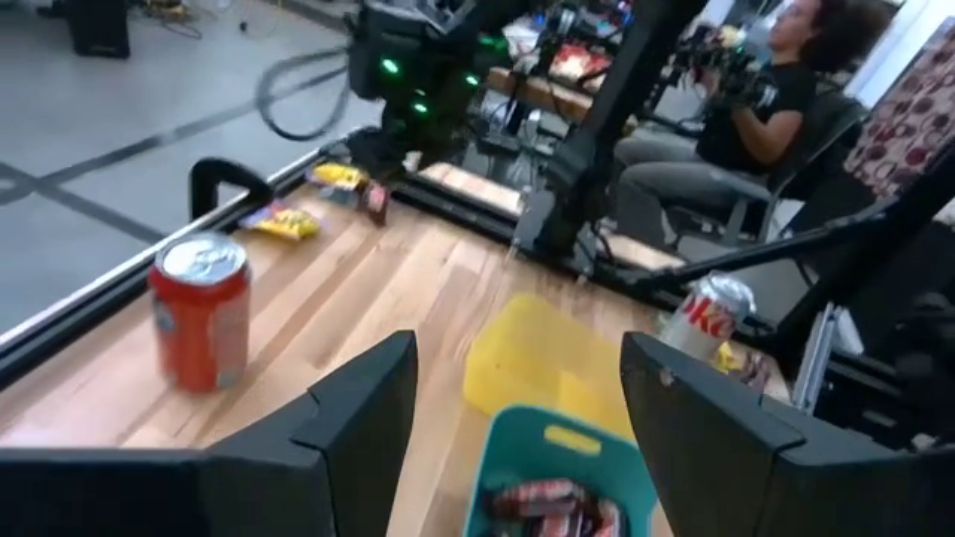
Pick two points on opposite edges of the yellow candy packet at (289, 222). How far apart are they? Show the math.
Physical size ≈ 7.6 cm
Edges: (255, 213), (317, 229)
Size in the image = sqrt((317 - 255)^2 + (229 - 213)^2) = 64 px
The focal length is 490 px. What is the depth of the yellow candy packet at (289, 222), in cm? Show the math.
Distance = focal length * physical size / size in the image = 490 * 7.6 / 64 = 58.2 cm
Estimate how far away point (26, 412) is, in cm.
34.1
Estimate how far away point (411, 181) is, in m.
0.759
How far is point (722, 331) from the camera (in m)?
0.563
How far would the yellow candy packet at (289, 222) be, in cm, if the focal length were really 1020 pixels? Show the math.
Distance = focal length * physical size / size in the image = 1020 * 7.6 / 64 = 121.1 cm
